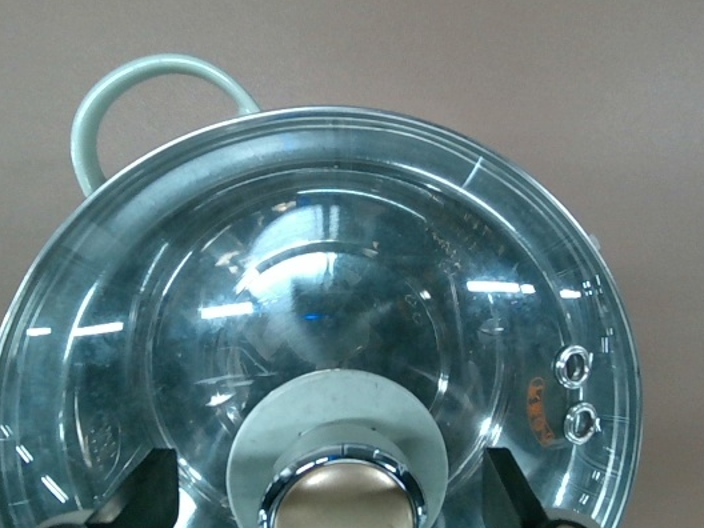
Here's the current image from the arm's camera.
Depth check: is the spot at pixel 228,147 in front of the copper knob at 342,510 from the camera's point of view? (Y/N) N
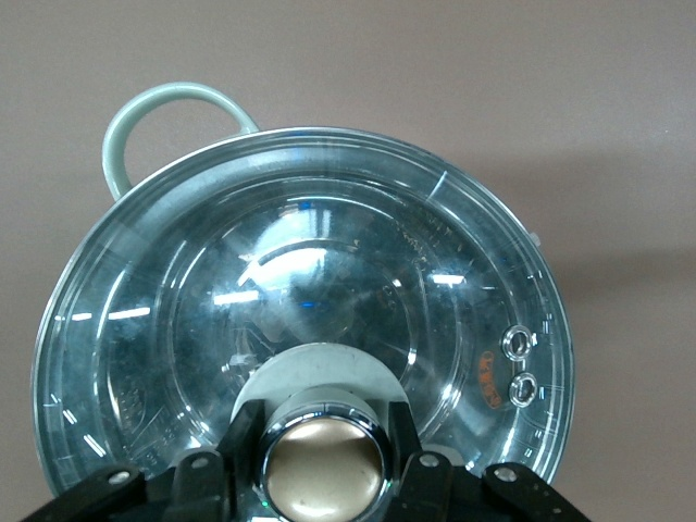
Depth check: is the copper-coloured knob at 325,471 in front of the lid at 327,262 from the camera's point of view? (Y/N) Y
